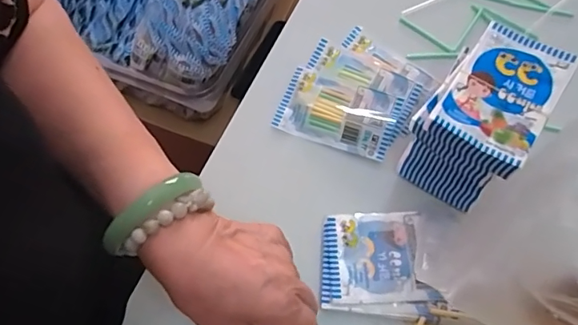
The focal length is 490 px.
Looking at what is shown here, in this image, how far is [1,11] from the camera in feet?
1.004

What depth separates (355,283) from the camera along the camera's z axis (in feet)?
1.220

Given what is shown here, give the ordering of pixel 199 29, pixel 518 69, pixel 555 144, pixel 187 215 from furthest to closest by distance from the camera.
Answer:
1. pixel 199 29
2. pixel 518 69
3. pixel 187 215
4. pixel 555 144

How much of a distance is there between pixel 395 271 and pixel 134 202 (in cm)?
19.9

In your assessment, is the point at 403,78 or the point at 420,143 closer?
the point at 420,143

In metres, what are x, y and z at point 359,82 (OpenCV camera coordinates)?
(0.064, -0.072, 0.443)

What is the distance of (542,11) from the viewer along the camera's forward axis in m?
0.488

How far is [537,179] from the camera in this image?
0.232 metres

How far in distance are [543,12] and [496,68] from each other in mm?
181

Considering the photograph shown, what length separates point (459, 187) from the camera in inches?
15.33

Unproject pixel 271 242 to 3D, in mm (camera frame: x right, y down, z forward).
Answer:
(-12, 56, 341)

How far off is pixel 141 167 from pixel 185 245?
6.3 cm

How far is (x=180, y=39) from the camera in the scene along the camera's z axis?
22.44 inches

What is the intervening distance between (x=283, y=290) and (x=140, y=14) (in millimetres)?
542

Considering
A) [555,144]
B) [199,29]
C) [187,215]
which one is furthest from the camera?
[199,29]

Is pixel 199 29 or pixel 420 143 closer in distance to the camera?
pixel 420 143

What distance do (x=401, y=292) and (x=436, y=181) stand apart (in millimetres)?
97

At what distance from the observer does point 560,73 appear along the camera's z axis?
35.3cm

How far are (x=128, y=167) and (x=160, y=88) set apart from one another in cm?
28.7

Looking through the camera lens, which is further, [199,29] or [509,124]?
[199,29]

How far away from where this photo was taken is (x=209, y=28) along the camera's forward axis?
22.73 inches

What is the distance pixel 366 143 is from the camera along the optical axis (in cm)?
42.4

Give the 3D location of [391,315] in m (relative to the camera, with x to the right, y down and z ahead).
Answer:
(0.078, 0.116, 0.369)
